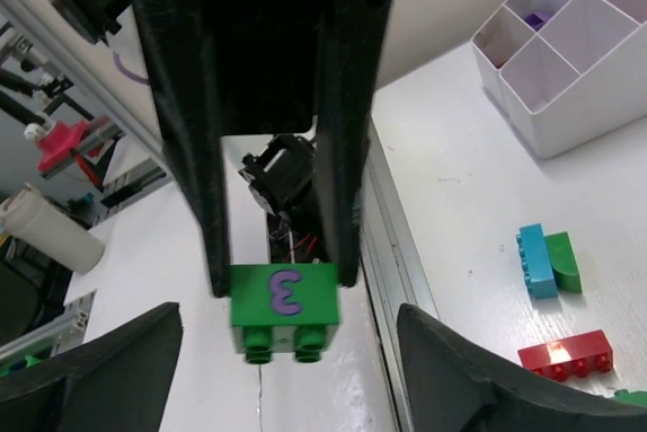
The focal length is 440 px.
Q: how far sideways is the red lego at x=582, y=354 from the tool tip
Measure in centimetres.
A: Roughly 21.7 centimetres to the right.
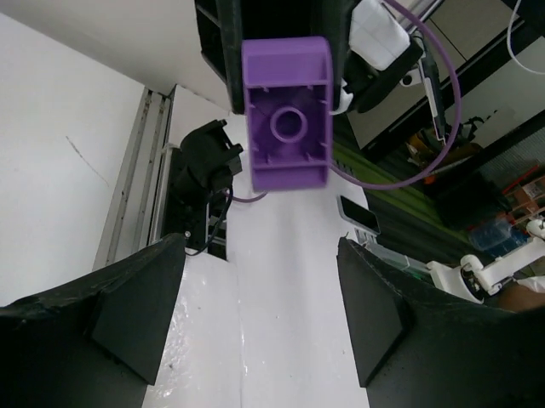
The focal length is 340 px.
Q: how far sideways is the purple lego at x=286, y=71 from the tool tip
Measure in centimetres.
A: Roughly 1.1 centimetres to the right.
